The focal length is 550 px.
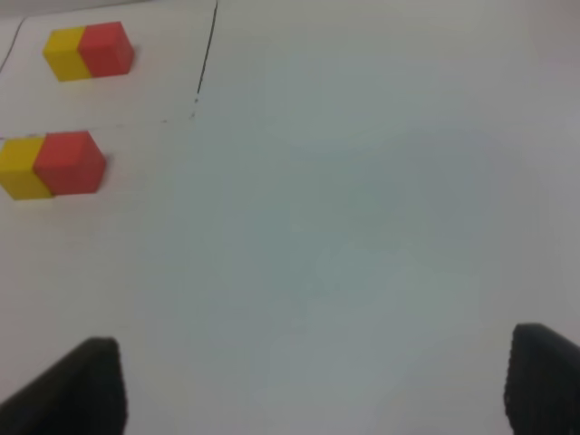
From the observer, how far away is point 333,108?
1.711 ft

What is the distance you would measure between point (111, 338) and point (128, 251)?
0.076 m

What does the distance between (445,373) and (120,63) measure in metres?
0.442

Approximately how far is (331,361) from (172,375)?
0.107 metres

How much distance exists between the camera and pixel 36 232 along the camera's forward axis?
0.471 meters

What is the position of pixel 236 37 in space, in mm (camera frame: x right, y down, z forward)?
(-61, -200, 614)

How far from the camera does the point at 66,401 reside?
9.3 centimetres

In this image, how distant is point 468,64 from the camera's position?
0.534 metres

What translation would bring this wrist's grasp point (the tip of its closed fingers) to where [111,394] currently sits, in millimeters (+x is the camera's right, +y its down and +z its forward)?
(-38, 5, -10)

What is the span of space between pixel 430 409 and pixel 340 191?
187 millimetres

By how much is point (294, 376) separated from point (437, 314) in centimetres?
10.5

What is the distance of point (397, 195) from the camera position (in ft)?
1.466

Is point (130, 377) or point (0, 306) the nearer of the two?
point (130, 377)

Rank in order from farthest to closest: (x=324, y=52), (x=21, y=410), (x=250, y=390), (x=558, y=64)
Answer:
1. (x=324, y=52)
2. (x=558, y=64)
3. (x=250, y=390)
4. (x=21, y=410)

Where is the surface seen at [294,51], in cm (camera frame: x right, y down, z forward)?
(0.2, -17.6, 58.5)

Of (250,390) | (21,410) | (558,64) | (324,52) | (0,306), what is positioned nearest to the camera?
(21,410)

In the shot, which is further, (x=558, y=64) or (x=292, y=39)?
(x=292, y=39)

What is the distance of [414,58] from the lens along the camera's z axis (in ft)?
1.810

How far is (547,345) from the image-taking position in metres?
0.104

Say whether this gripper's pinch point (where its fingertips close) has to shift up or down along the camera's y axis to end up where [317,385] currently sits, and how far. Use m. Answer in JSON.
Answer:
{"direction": "down", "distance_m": 0.078}

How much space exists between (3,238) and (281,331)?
260mm

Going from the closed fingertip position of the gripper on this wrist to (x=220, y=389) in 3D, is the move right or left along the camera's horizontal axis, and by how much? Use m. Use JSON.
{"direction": "left", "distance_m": 0.049}

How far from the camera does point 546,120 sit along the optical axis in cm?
47.7

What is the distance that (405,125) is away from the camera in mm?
495

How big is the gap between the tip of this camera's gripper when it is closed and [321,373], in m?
0.253

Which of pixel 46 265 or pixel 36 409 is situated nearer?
pixel 36 409

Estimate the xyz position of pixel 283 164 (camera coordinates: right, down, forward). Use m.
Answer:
(-0.008, -0.047, 0.485)
